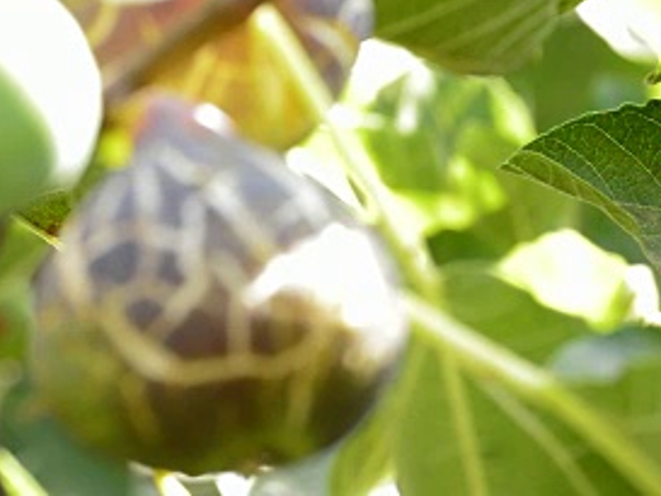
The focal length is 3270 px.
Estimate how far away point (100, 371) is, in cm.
38.8
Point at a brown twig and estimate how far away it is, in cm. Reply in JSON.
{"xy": [236, 1], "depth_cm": 41.0}
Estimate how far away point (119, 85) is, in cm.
41.0
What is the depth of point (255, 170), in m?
0.397
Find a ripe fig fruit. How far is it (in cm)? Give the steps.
Position in the image: (214, 306)
Edge pixels: (35, 281), (403, 335)
Size in pixels = sqrt((403 - 35)^2 + (335 - 281)^2) = 372 px
Real size: about 4.4 cm
Depth = focal length * real size / size in pixels = 3270 * 4.4 / 372 = 38.7 cm
